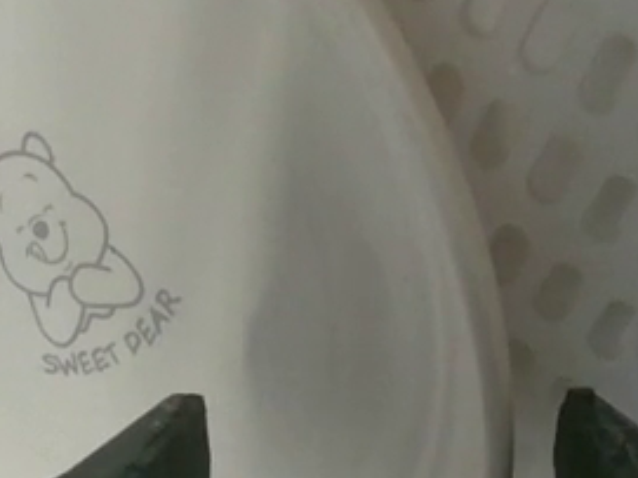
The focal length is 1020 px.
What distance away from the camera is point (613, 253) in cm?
13.9

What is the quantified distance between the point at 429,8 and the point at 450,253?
0.034 m

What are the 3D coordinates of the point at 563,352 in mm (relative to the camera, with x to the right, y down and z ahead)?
(37, 17, 150)

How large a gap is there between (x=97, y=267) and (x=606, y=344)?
3.78 inches

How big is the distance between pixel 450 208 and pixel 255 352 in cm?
5.2

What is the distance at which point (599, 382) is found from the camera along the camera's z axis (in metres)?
0.148

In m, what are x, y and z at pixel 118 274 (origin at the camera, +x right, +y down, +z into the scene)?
(-0.036, 0.007, 0.190)

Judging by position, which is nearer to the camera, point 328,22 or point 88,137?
point 328,22

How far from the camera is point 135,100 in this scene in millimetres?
171

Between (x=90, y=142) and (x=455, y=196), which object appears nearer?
(x=455, y=196)

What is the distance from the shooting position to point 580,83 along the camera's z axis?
13.3 centimetres

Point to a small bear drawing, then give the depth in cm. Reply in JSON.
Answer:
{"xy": [57, 236], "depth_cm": 19.6}

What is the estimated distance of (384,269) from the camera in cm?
15.6

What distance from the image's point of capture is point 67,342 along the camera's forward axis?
0.206 metres

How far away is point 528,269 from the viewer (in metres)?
0.148

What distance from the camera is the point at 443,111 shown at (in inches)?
5.71
